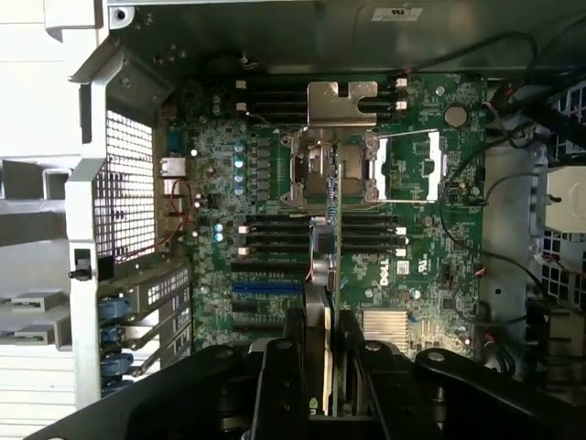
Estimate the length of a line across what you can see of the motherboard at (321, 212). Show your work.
True span ≈ 24.6 cm
Edge pixels: (184, 209), (438, 215)
Span in the image = √((438 - 184)² + (215 - 209)²) = 254 px
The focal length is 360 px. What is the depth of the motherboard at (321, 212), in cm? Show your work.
Distance from the camera = focal length × true span / span in the image = 360 × 24.6 / 254 = 34.9 cm
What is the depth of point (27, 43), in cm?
38.1
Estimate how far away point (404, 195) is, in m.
0.344
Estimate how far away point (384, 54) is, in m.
0.299
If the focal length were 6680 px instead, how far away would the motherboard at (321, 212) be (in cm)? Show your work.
Distance from the camera = focal length × true span / span in the image = 6680 × 24.6 / 254 = 647.0 cm
